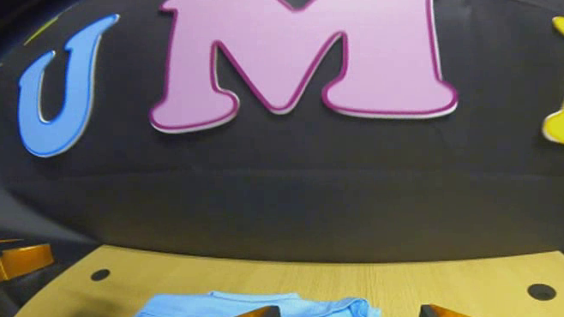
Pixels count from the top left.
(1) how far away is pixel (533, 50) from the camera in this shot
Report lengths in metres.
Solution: 0.234
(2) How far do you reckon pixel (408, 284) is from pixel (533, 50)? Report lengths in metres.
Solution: 0.483
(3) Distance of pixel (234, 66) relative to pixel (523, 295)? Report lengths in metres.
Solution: 0.605
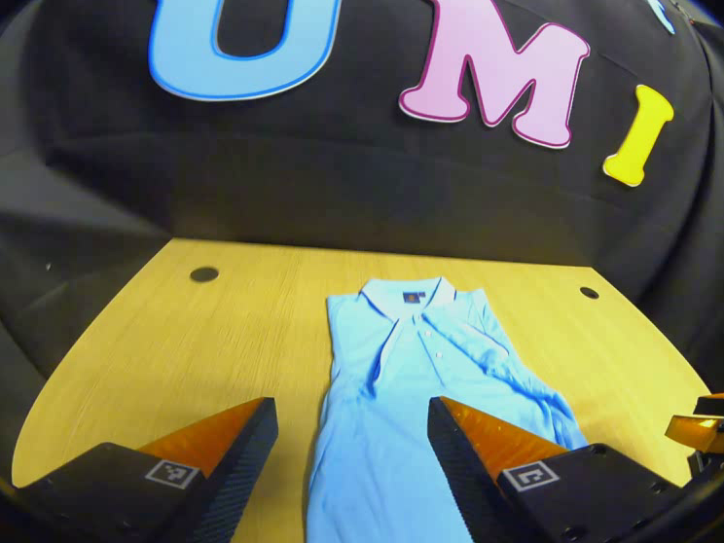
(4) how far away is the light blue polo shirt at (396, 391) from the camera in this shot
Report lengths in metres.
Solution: 0.347
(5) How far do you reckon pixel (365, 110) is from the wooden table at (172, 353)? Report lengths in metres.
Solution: 0.484
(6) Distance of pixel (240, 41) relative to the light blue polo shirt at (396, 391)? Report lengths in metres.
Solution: 0.585
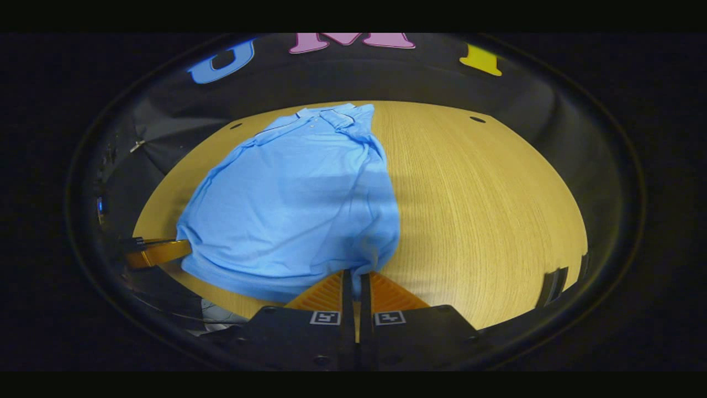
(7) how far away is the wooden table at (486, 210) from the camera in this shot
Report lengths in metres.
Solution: 0.180
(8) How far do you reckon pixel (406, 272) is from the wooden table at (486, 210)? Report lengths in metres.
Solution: 0.142
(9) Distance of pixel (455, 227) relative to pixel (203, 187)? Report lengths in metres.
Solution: 0.417
